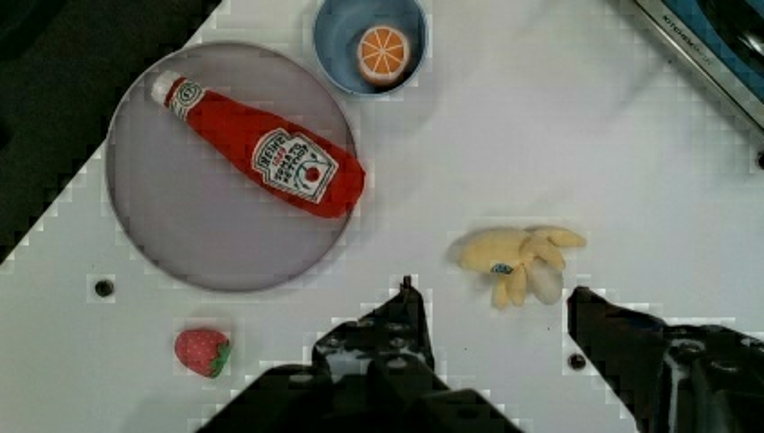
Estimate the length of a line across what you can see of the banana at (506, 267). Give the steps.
Real size ≈ 10.2 cm
Endpoints: (463, 267), (564, 267)
Size in the image = 564 − 463 = 101 px
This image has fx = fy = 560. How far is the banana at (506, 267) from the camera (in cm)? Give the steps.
Distance from the camera = focal length × real size / size in the image = 560 × 10.2 / 101 = 56.6 cm
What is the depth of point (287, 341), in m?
0.577
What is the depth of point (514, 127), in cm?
58.1
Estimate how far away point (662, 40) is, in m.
0.561
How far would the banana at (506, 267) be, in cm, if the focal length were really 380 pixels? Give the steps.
Distance from the camera = focal length × real size / size in the image = 380 × 10.2 / 101 = 38.4 cm
